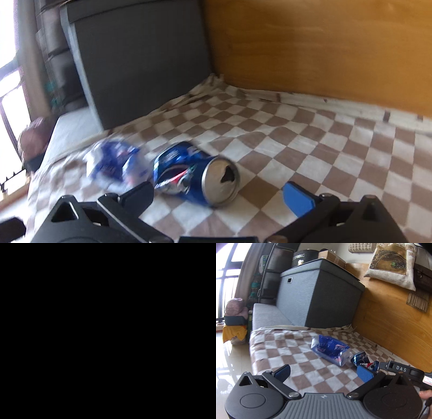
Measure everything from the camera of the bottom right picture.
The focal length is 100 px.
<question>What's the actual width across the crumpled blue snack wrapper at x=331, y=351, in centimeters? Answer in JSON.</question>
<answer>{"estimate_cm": 7.6}</answer>
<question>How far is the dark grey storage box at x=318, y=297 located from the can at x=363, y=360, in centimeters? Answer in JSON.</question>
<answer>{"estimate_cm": 32.0}</answer>
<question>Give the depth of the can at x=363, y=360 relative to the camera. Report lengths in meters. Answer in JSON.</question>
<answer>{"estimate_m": 0.315}</answer>
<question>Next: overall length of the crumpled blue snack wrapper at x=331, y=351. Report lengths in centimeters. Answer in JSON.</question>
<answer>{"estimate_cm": 13.5}</answer>
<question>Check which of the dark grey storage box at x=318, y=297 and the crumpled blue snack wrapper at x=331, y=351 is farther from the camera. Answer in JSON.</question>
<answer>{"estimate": "dark grey storage box"}</answer>
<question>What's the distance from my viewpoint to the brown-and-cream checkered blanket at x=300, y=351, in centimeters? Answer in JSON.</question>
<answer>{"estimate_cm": 31.6}</answer>
